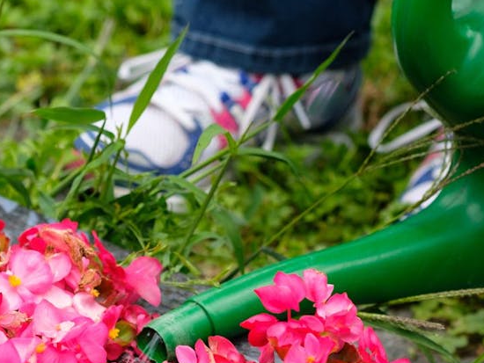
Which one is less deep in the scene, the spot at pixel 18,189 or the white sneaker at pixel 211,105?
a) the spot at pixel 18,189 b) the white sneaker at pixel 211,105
a
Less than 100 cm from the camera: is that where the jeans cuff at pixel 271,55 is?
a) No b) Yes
a
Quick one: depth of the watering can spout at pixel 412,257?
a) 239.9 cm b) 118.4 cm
b
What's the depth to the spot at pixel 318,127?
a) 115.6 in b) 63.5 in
b
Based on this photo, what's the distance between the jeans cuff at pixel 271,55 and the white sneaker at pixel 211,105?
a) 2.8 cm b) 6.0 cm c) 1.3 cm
b
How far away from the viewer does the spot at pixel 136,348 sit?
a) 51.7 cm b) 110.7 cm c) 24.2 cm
b
